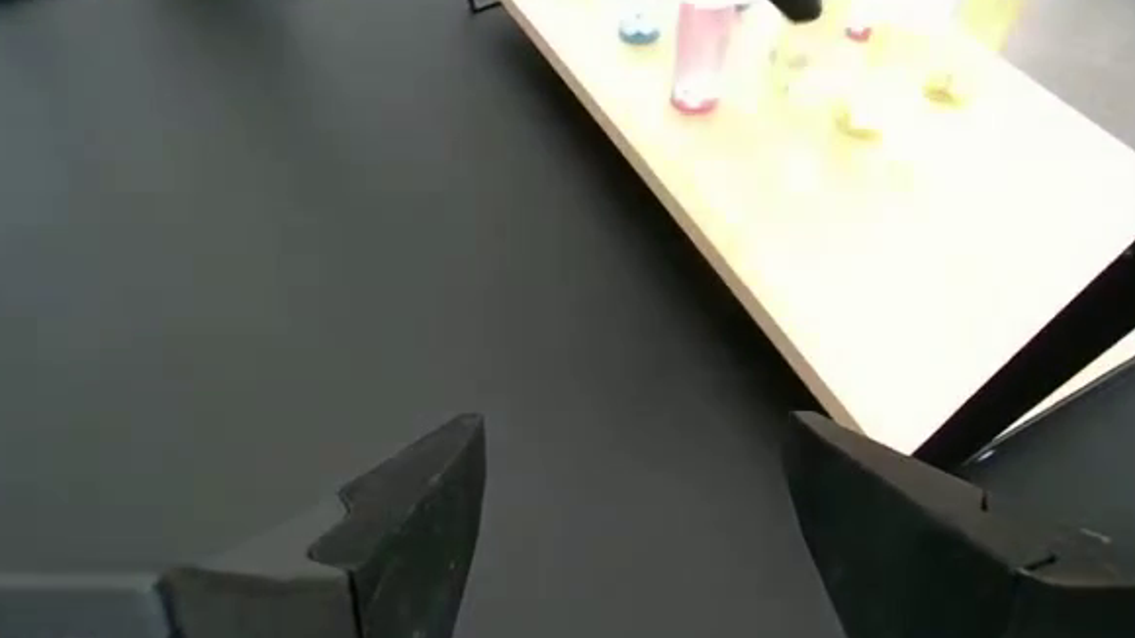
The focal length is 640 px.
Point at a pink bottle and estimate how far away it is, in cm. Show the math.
Position in the image: (707, 22)
Endpoints: (675, 55), (723, 59)
Apparent size = sqrt((723 - 675)^2 + (59 - 55)^2) = 48 px
Actual size: about 2.2 cm
Depth = focal length * actual size / apparent size = 640 * 2.2 / 48 = 29.3 cm
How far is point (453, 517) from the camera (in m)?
0.085
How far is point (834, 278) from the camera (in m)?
0.256
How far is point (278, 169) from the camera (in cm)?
35.8
